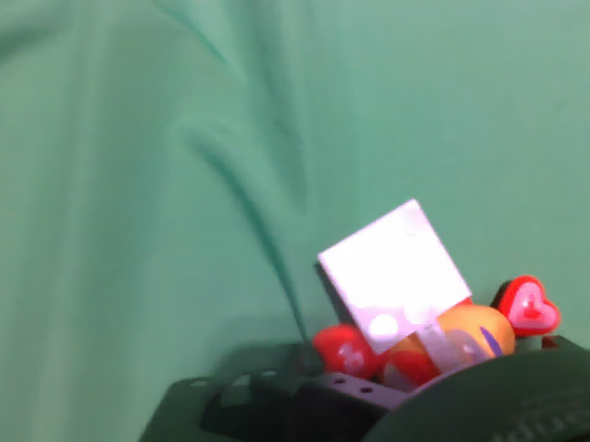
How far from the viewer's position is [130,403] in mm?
220

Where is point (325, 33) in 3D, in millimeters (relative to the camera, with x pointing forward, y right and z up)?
(236, 13, 80)

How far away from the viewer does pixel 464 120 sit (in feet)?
0.78

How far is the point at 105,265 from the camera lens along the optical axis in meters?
0.22

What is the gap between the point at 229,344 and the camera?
0.22 meters

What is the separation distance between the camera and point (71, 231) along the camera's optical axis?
0.22m

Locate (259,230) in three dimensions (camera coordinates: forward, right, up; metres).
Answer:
(0.228, -0.014, -0.004)

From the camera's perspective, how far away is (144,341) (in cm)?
22.2

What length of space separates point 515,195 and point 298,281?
0.334 ft

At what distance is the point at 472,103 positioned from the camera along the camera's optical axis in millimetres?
240

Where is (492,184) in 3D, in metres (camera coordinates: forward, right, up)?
(0.237, 0.086, 0.016)

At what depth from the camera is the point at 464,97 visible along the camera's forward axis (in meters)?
0.24

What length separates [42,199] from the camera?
0.22 meters

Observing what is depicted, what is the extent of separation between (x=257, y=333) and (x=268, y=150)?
75 millimetres

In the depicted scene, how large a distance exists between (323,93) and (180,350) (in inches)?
4.73

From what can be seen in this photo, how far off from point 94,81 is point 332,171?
0.332 ft

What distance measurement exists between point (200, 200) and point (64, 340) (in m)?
0.07

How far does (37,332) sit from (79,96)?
9.3 cm
